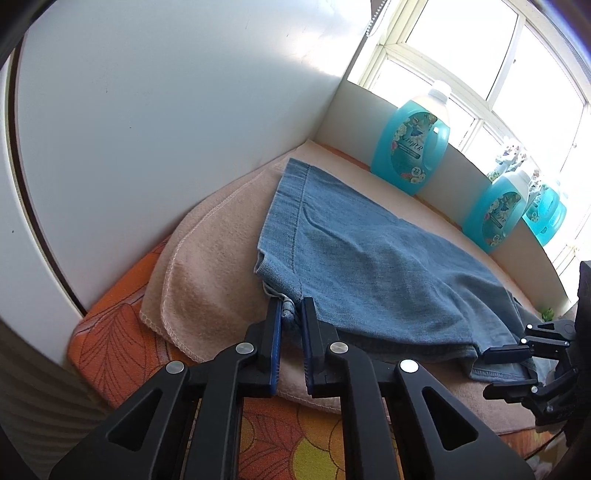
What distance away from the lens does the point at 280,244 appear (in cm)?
17.7

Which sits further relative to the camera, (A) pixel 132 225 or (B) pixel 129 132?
(A) pixel 132 225

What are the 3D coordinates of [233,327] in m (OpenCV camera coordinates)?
(-0.033, 0.045, 0.117)

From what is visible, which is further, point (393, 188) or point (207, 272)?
point (393, 188)

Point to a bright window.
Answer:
(480, 55)

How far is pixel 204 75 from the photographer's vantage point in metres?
0.101

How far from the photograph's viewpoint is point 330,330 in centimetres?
9.0

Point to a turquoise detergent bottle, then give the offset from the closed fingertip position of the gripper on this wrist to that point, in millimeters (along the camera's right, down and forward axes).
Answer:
[410, 136], offset (254, -272, 283)

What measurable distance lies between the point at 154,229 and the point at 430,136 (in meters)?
0.529

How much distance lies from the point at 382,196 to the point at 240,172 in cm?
26.8

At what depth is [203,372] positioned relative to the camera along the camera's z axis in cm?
6.8

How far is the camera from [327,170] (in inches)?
14.94

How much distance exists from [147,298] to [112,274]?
0.034 metres

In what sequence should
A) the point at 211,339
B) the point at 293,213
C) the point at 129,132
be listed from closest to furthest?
the point at 129,132 < the point at 211,339 < the point at 293,213

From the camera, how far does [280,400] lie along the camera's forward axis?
0.099 meters

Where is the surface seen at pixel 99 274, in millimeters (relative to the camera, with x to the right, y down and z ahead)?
(-112, 17, 95)

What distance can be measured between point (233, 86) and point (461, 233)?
0.602 m

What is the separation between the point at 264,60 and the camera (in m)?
0.144

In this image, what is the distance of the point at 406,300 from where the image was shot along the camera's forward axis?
0.161m
